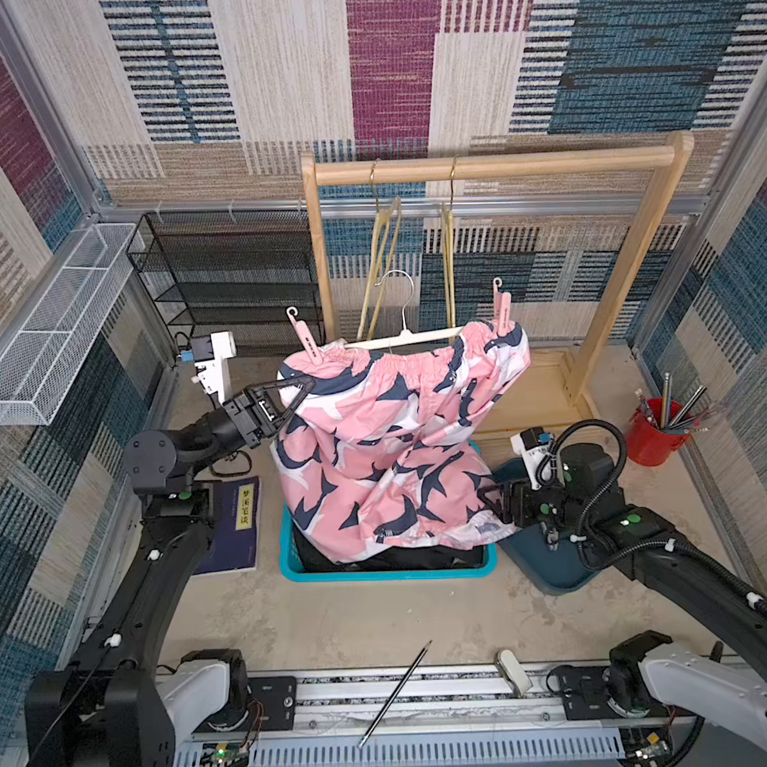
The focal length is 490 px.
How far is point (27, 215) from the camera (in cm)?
78.7
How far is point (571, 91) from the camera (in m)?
0.816
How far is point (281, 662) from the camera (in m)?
0.793
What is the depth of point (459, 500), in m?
0.825
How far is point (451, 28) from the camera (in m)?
0.739
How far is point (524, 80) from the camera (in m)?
0.802
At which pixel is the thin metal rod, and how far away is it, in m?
(398, 691), 0.761 m
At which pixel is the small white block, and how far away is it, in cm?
(508, 662), 75.3 cm
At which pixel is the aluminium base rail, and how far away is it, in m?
(461, 715), 0.742 m
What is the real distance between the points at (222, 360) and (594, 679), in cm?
73.1
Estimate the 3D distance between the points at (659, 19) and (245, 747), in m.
1.251
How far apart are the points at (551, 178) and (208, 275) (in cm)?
74.9
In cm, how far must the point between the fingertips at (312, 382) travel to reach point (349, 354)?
5.9
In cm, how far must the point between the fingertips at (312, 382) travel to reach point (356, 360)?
6.2
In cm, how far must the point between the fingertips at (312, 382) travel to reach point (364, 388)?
6.6
